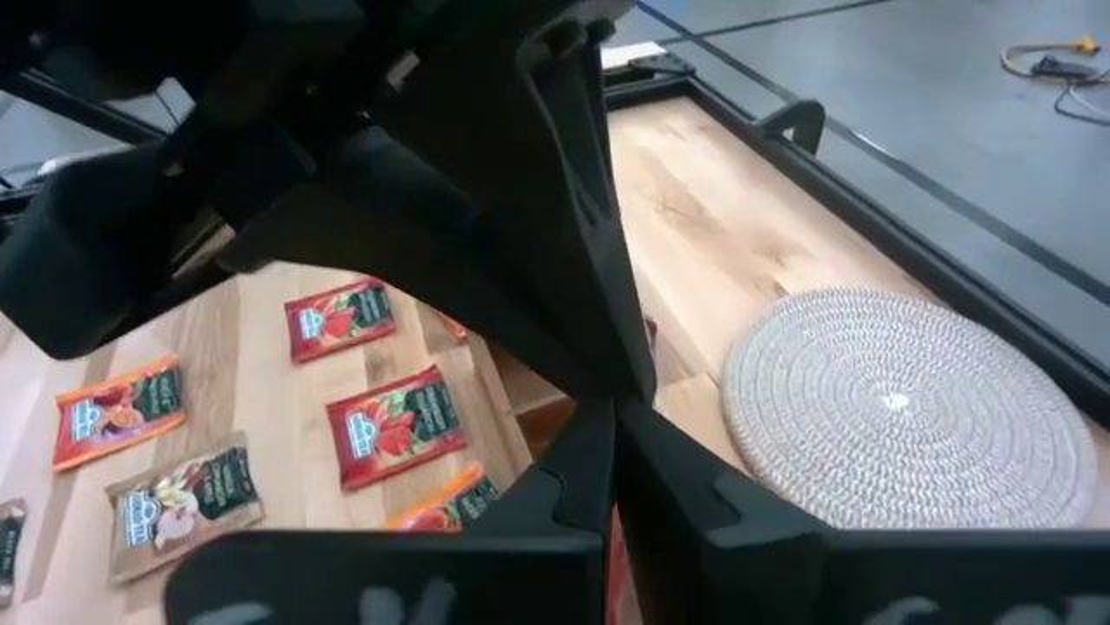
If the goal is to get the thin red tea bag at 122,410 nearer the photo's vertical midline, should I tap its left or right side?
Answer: Left
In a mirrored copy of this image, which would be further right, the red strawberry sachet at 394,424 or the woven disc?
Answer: The red strawberry sachet
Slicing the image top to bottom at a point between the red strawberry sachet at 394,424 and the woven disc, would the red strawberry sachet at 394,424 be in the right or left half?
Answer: Left
